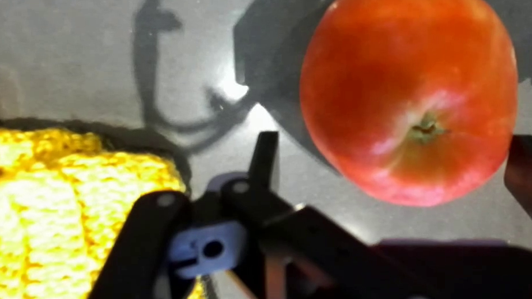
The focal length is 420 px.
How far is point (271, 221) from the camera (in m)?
0.10
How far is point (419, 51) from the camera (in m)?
0.13
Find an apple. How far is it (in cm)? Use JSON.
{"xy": [411, 70], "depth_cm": 12.6}
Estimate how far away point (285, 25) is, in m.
0.20
